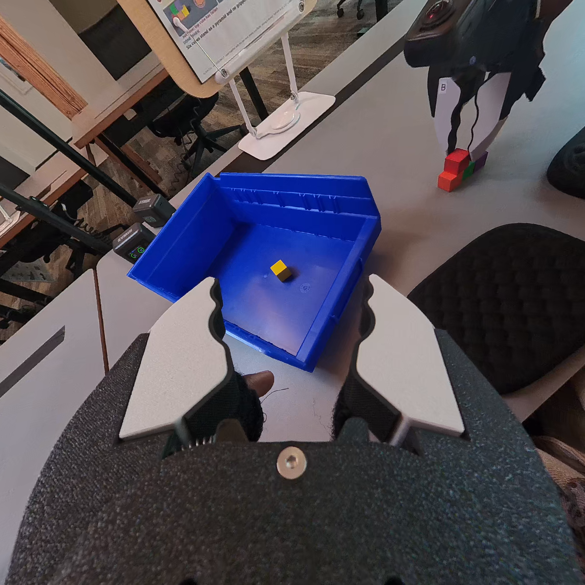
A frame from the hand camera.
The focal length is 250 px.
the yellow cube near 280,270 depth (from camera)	36 centimetres.
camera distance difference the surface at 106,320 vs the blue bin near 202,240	7 centimetres.
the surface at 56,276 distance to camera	237 centimetres.
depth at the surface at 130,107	126 centimetres.
